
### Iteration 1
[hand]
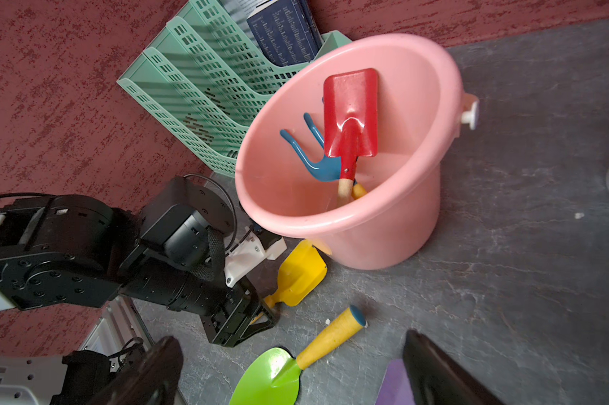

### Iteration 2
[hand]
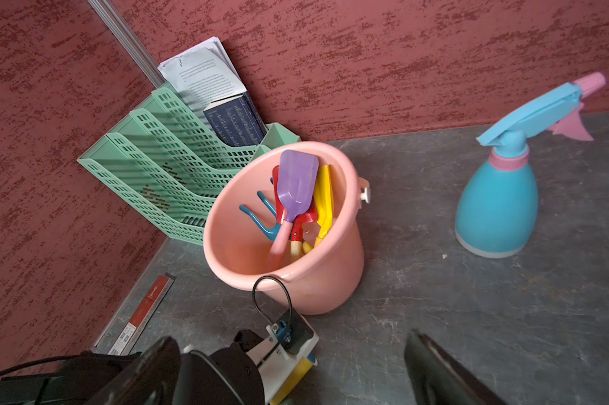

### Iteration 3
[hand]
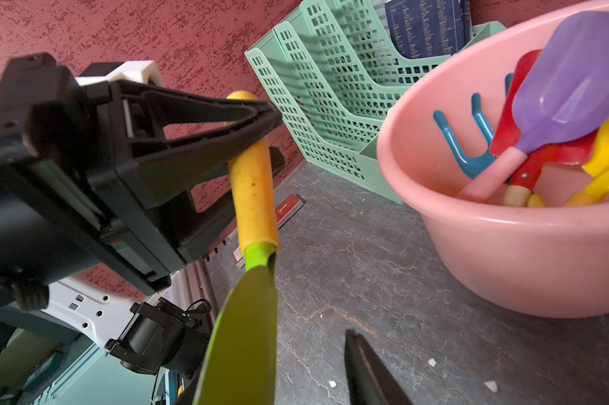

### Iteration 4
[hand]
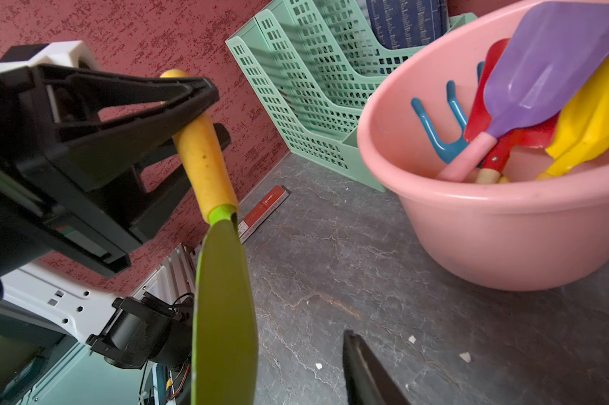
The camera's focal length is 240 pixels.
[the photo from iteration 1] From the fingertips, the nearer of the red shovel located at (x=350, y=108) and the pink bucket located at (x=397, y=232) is the pink bucket.
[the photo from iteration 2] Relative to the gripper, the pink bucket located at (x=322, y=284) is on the right.
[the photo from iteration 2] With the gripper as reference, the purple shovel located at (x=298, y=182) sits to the right.
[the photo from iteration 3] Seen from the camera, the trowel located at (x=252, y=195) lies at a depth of 0.12 m.
